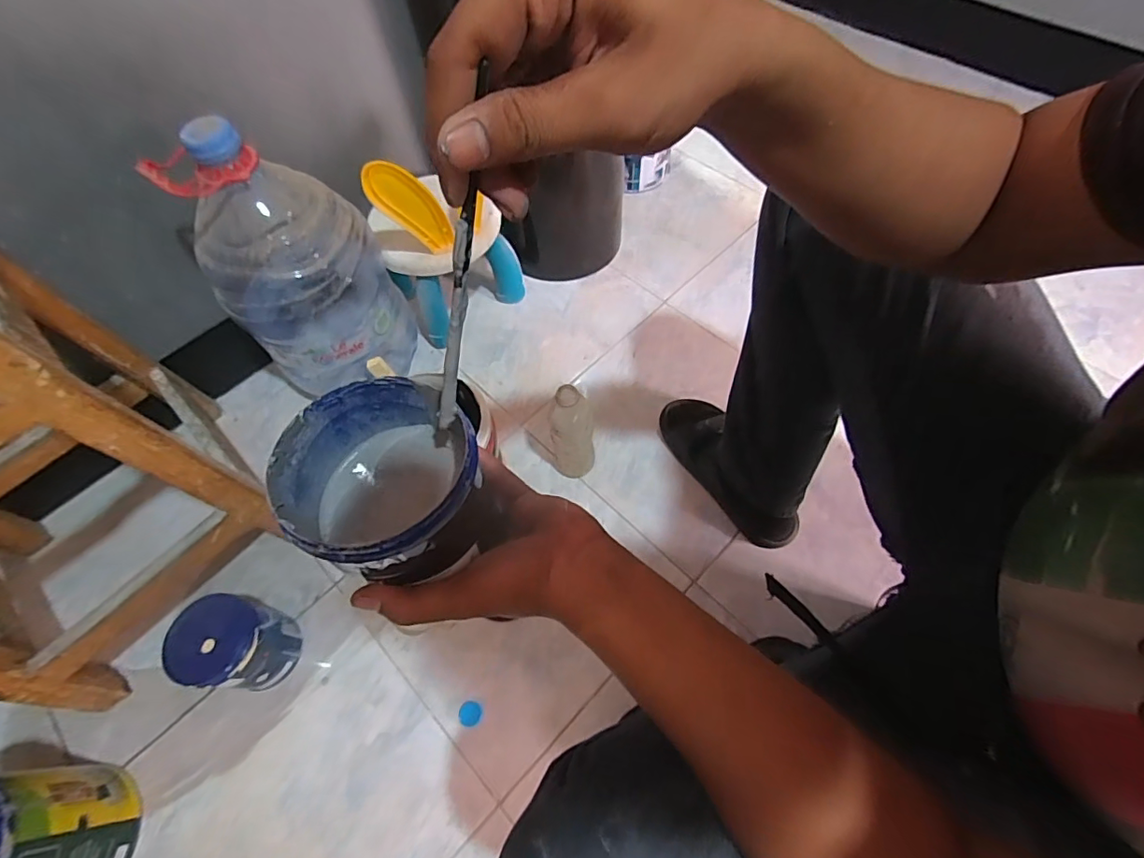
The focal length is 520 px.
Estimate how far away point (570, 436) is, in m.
0.777
